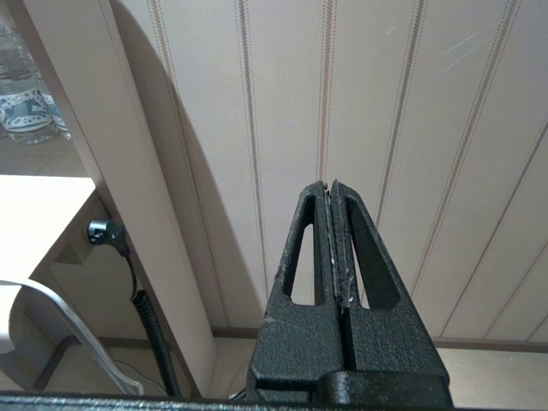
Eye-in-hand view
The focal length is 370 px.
Taking depth into account, the point at (164, 292) and the point at (181, 221) are 16 centimetres apart.
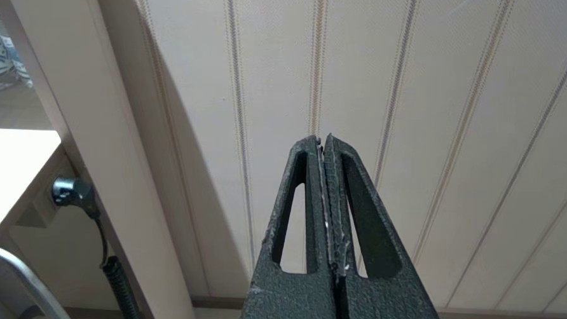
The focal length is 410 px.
Taking depth into account, the point at (448, 222) and the point at (133, 37) are 61 centimetres apart.
